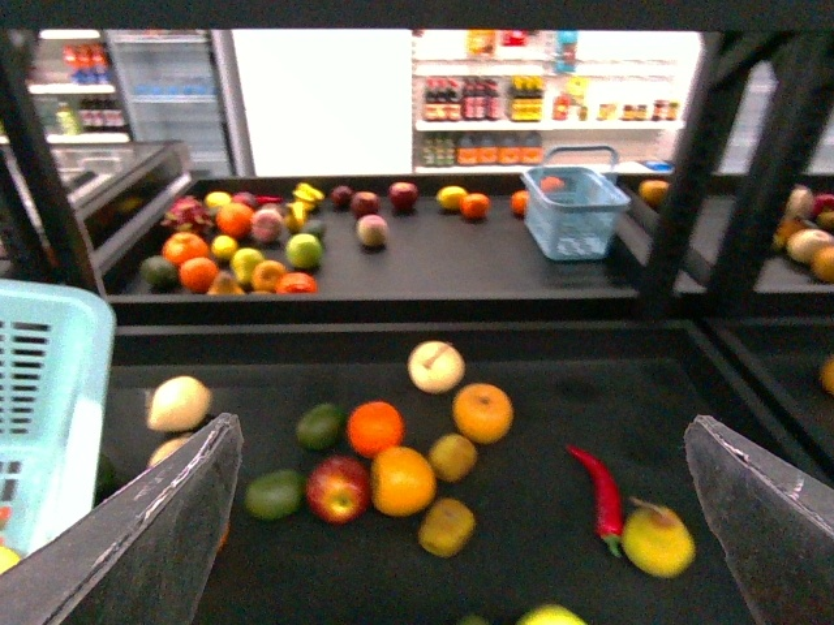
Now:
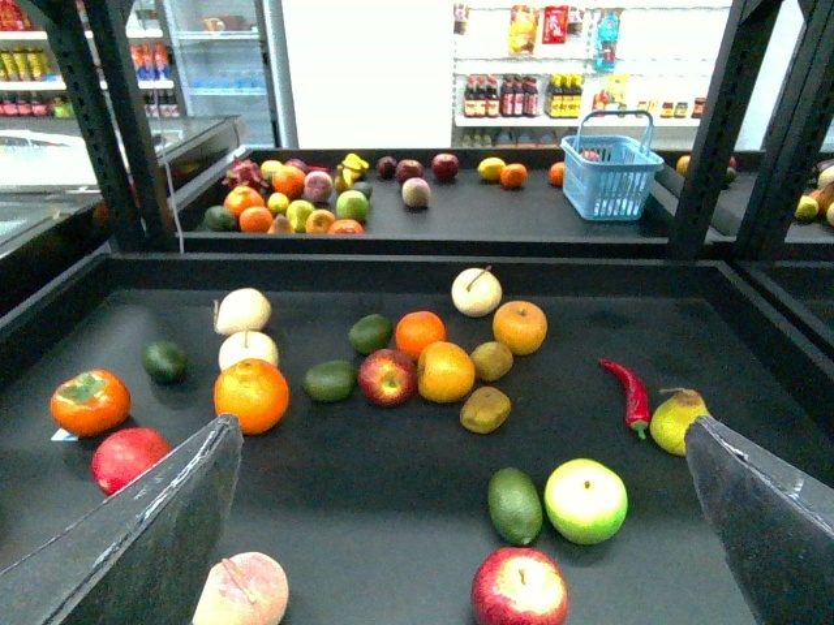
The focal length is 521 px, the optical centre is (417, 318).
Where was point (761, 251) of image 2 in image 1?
[731, 305]
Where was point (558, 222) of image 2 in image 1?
[521, 262]
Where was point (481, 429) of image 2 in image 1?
[442, 552]
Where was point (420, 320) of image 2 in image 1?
[375, 414]
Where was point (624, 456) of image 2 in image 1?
[596, 575]
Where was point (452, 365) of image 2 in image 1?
[410, 476]
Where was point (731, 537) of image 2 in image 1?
on the gripper
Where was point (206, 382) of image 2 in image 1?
hidden
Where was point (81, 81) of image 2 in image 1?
out of view
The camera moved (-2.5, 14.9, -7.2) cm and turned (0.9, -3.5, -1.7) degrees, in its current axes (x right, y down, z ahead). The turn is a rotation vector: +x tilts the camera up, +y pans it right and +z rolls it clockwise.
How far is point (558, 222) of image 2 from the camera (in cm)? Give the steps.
Match in image 1: (521, 262)
Lens distortion: small
Corrected for the turn = (521, 262) rotated by (-0.9, 3.5, 1.7) degrees = (556, 273)
Parallax in y = 273 - 222 = 51 px
Pixels from centre = 273 - 318 = -45 px
Depth = (focal length * move down - pixels from centre * move ahead) / parallax = (521 * 14.9 - (-45) * (-7.2)) / 51 = (7762.9 - 324) / 51 = 7438.9 / 51 = 145.9 cm
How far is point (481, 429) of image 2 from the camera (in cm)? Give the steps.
Match in image 1: (442, 552)
Lens distortion: small
Corrected for the turn = (442, 552) rotated by (-0.9, 3.5, 1.7) degrees = (467, 564)
Parallax in y = 564 - 429 = 135 px
Pixels from centre = 564 - 318 = 246 px
Depth = (focal length * move down - pixels from centre * move ahead) / parallax = (521 * 14.9 - 246 * (-7.2)) / 135 = (7762.9 - (-1771.2)) / 135 = 9534.1 / 135 = 70.6 cm
